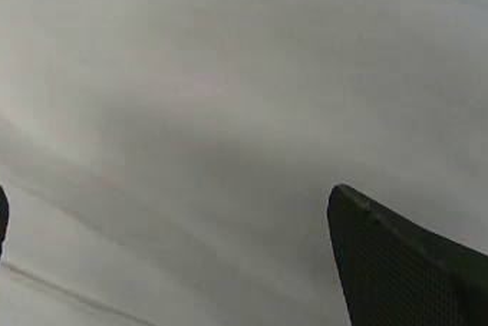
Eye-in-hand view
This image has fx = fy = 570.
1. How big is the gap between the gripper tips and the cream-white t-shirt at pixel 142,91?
approximately 50 millimeters
